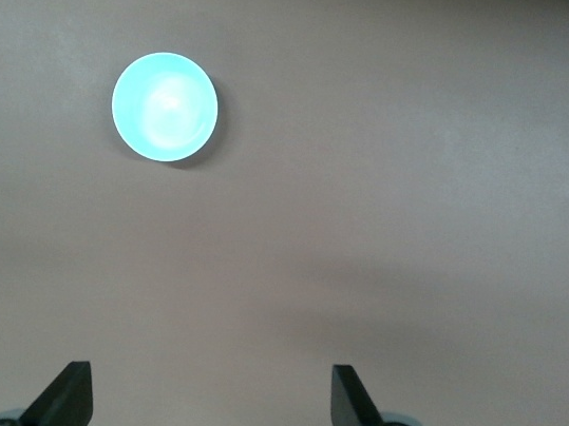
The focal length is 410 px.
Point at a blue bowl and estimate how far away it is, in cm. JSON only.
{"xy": [166, 104], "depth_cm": 49.6}
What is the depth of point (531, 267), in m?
0.537
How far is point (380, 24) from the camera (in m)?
0.487
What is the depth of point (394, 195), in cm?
52.1
